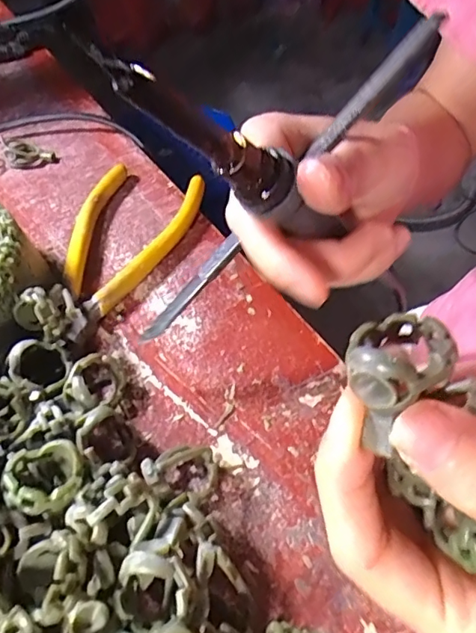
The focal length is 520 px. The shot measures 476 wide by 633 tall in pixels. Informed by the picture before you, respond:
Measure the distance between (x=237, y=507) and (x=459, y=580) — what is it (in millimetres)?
84

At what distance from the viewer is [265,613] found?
0.559 feet

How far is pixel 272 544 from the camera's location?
185 millimetres

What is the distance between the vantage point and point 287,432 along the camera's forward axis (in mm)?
212

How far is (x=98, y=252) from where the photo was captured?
0.925 ft

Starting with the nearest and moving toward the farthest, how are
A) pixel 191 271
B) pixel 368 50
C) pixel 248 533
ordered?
pixel 248 533, pixel 191 271, pixel 368 50

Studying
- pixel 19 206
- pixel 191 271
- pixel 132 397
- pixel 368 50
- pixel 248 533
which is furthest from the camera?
pixel 368 50

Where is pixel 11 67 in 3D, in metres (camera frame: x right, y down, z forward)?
(-0.179, -0.197, 0.417)

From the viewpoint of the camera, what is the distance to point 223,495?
196 mm

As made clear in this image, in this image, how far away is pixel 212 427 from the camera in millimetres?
214

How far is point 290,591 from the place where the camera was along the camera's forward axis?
17.5cm

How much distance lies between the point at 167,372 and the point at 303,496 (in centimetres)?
8.0

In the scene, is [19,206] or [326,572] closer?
[326,572]

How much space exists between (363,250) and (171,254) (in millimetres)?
116

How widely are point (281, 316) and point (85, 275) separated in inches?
3.98

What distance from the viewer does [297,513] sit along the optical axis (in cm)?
19.1

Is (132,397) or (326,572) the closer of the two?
(326,572)

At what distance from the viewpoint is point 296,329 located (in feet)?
0.81

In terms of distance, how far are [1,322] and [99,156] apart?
0.16 m

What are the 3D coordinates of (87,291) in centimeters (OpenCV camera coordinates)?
(-7.6, -1.3, 26.4)

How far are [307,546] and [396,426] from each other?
92 millimetres

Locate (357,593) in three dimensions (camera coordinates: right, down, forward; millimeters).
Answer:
(40, 93, 174)
